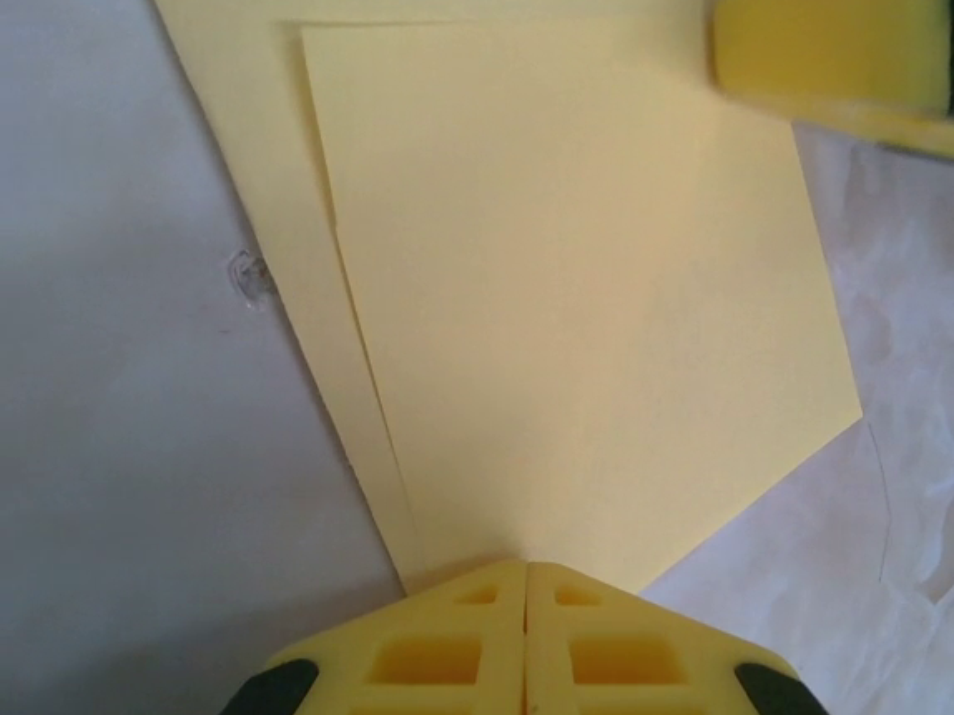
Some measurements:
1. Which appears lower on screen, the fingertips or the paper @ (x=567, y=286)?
the fingertips
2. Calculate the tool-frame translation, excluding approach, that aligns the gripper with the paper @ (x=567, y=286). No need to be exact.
right 1 centimeter and up 4 centimeters
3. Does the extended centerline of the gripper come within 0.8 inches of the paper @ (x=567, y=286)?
no
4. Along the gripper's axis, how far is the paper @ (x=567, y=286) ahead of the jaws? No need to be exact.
2 centimeters
